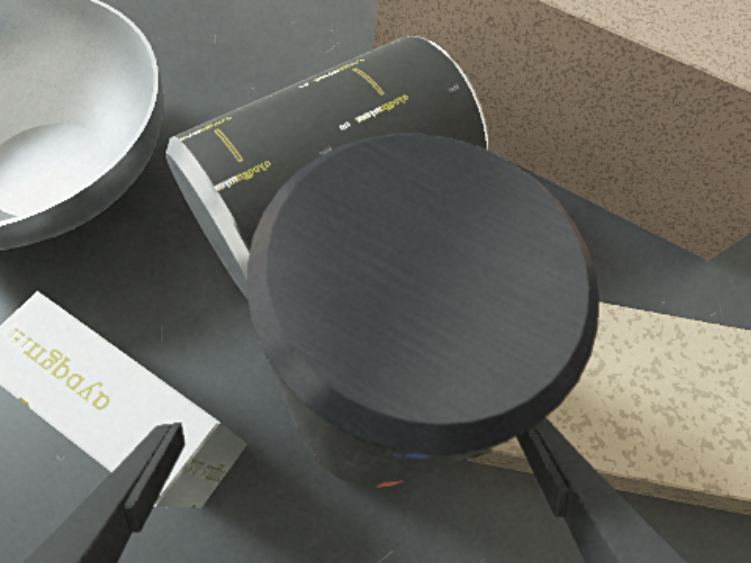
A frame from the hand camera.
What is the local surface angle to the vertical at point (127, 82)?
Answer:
42°
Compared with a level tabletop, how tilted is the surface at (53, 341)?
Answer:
0°
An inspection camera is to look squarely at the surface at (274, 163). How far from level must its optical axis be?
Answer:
75°
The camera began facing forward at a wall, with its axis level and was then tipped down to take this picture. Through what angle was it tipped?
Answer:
64°
